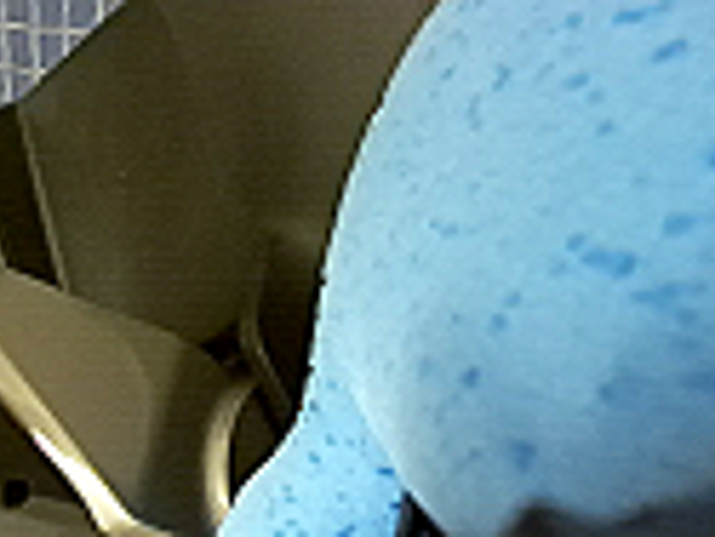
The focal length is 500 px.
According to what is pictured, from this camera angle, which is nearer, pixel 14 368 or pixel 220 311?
pixel 14 368

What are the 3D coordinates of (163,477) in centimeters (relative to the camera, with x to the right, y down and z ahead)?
(-6.8, 7.4, 17.9)

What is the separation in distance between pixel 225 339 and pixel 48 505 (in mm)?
158

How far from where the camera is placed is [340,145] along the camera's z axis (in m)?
0.247

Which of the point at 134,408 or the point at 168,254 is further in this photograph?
the point at 168,254

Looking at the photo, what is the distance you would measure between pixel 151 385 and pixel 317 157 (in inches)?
5.14

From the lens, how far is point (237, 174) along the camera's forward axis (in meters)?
0.277

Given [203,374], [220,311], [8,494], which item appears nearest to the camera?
[8,494]

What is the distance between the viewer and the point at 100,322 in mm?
192

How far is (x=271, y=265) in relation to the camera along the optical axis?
24.3cm

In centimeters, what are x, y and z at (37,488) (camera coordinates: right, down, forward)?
(-10.2, 7.0, 16.3)

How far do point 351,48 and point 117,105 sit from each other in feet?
0.638

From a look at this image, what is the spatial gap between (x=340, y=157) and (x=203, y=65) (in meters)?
0.095

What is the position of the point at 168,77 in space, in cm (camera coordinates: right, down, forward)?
(-12.0, -12.3, 32.6)

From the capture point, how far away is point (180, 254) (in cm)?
32.7

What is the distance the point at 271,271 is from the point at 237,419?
0.230 feet

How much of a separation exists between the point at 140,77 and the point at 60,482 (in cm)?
26.5

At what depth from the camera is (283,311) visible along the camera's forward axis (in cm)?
23.2

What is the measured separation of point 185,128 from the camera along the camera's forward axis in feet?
1.046

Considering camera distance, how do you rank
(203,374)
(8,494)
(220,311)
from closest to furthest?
1. (8,494)
2. (203,374)
3. (220,311)

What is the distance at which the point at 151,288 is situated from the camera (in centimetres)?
34.0

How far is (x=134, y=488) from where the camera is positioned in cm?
17.1

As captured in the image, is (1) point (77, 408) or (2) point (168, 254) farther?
(2) point (168, 254)
